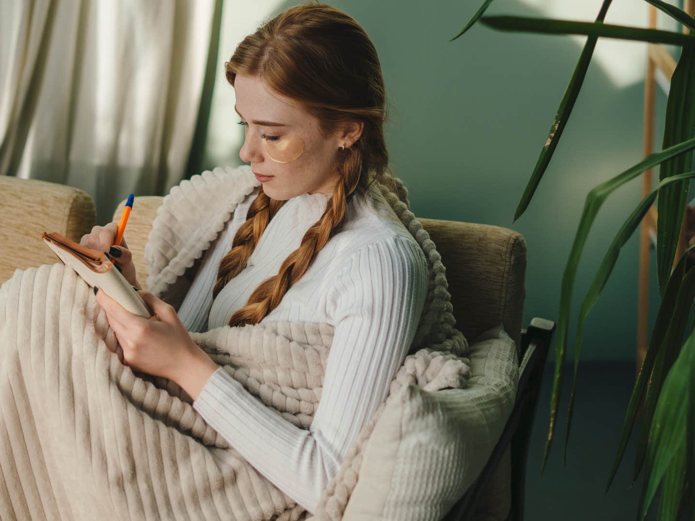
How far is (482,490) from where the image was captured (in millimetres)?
1133

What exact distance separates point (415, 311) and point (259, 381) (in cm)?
25

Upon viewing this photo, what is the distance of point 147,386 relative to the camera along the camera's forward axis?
102 centimetres

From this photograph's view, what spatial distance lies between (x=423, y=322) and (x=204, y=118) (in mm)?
1261

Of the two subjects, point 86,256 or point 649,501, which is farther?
point 86,256

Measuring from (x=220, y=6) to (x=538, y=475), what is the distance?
1.54 m

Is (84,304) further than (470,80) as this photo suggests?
No

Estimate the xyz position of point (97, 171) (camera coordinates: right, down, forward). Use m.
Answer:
(-0.67, -0.24, 1.99)

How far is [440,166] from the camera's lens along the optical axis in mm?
2257

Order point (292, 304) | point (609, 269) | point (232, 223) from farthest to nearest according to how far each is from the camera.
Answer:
point (232, 223) > point (292, 304) > point (609, 269)

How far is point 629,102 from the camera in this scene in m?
2.24

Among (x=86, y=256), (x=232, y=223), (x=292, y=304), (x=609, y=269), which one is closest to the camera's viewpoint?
(x=609, y=269)

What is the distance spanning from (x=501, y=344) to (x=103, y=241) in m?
0.65

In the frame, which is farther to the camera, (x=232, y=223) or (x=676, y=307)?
(x=232, y=223)

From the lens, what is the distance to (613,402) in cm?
234

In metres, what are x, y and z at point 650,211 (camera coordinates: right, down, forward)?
(0.86, -0.14, 2.16)

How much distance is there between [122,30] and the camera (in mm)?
1885

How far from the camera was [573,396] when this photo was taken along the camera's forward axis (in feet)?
2.82

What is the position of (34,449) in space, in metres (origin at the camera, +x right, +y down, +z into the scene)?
(-0.44, 0.26, 1.03)

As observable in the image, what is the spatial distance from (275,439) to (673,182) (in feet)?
1.91

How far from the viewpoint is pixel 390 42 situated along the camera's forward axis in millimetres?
2133

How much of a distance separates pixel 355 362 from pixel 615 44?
162 cm

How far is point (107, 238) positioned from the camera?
46.5 inches
